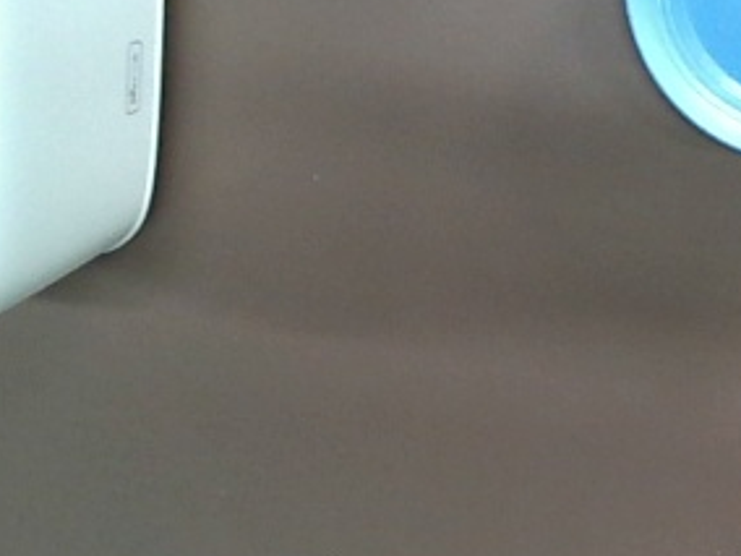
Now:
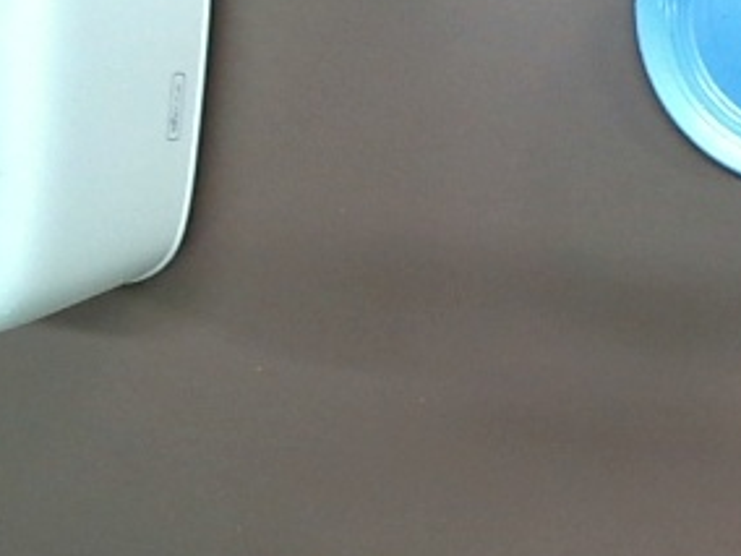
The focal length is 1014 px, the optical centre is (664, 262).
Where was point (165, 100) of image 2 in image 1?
[122, 72]
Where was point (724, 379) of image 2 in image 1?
[710, 348]
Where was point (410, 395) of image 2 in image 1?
[392, 364]
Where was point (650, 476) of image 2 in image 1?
[636, 441]
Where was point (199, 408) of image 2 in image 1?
[174, 377]
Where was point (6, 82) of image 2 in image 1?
out of view
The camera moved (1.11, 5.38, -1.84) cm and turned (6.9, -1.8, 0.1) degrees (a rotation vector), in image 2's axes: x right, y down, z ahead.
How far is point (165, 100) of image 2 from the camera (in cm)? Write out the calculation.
In image 1: (122, 72)
Lens distortion: small
With the camera's turn undone = (122, 72) rotated by (-6.9, 1.8, -0.1) degrees = (170, 199)
Disparity in y = 199 - 100 = 99 px
Pixels from centre = 199 - 262 = -63 px
Depth = (focal length * move down - pixels from centre * move ahead) / disparity = (1014 * 5.38 - (-63) * (-1.84)) / 99 = (5455.32 - 115.92) / 99 = 5339.4 / 99 = 53.9 cm
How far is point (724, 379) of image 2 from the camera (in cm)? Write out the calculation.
In image 1: (710, 348)
Lens distortion: small
With the camera's turn undone = (710, 348) rotated by (-6.9, 1.8, -0.1) degrees = (743, 473)
Disparity in y = 473 - 379 = 94 px
Pixels from centre = 473 - 262 = 211 px
Depth = (focal length * move down - pixels from centre * move ahead) / disparity = (1014 * 5.38 - 211 * (-1.84)) / 94 = (5455.32 - (-388.24)) / 94 = 5843.56 / 94 = 62.2 cm
